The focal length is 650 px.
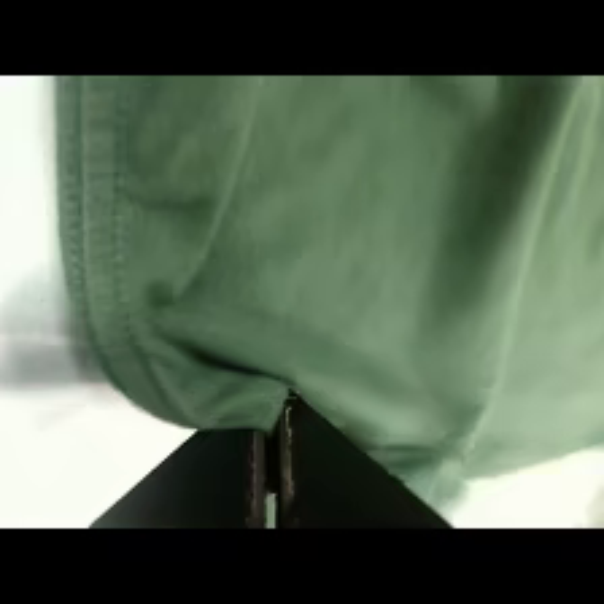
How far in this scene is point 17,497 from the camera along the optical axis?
0.491 feet
